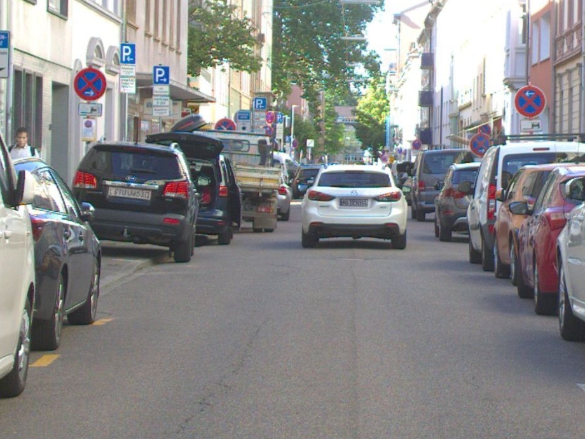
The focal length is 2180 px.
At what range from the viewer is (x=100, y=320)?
19.3 metres

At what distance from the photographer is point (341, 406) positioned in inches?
507

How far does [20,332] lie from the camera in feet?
39.7

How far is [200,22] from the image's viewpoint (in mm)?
75082

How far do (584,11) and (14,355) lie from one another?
49.3 m

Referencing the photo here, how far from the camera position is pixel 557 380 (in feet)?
48.1

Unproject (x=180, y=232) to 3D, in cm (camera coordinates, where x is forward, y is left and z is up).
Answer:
(3128, 160, -18)

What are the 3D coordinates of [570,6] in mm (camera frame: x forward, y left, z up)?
(64916, -8312, 6342)

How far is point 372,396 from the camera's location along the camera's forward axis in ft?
44.1

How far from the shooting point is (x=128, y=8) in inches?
2117

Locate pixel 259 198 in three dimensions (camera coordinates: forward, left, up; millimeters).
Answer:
(47194, 722, 462)

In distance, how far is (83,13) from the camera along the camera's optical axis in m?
46.0

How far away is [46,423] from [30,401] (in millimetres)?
1082

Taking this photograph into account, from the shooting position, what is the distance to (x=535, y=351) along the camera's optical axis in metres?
16.8
